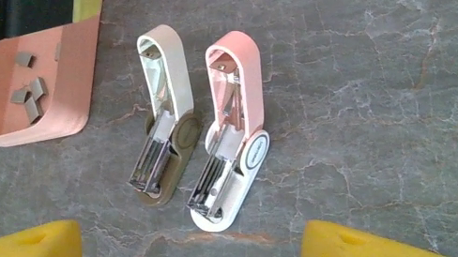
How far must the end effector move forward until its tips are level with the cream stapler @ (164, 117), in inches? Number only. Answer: 5.3
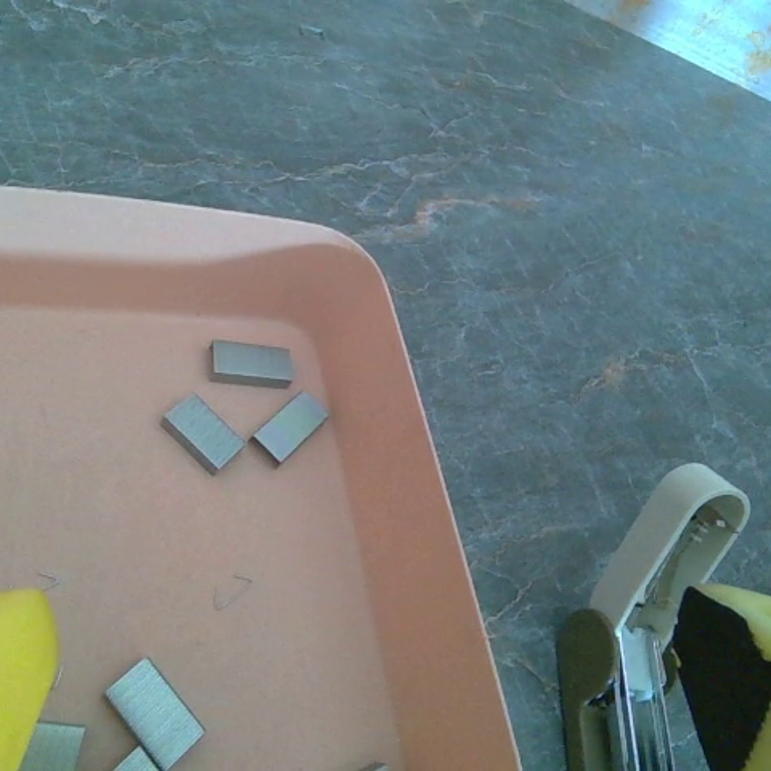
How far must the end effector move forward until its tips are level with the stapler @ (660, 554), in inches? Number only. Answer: 3.0
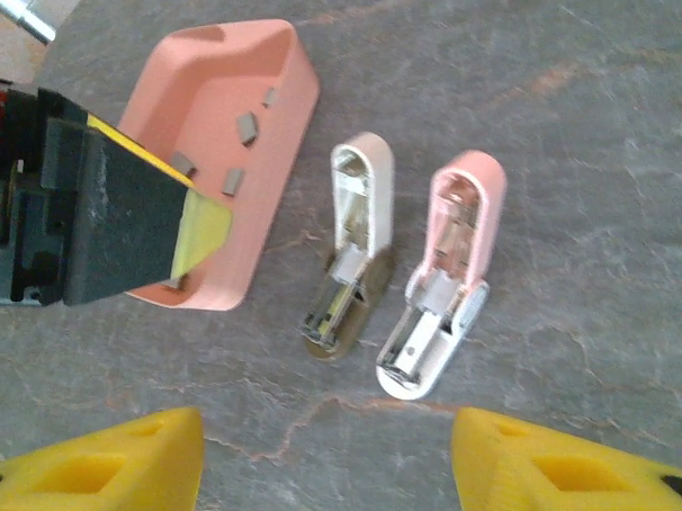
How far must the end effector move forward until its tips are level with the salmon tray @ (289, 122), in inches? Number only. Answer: 8.1
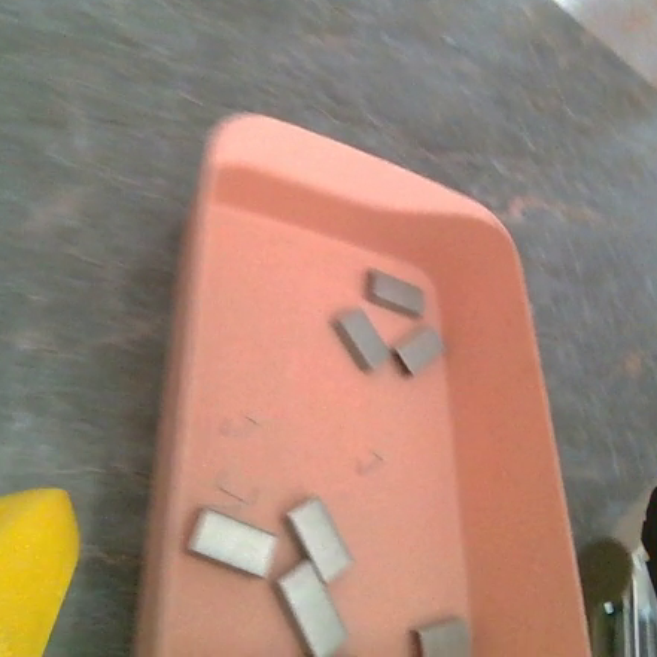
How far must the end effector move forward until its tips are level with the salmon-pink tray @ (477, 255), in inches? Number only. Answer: 6.4
